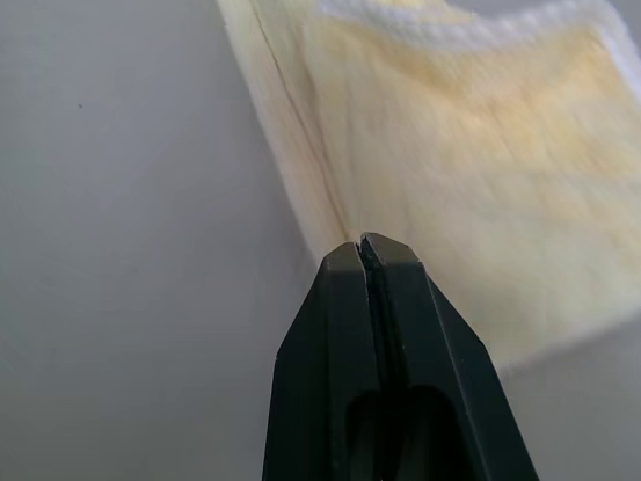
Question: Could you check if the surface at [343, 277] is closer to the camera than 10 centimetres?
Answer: Yes.

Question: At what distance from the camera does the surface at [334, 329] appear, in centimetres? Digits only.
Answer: 6.5

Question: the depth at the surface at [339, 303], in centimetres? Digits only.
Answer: 6.8

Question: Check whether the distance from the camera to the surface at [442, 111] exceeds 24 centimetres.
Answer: No.

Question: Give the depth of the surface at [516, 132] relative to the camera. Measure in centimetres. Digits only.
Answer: 13.6

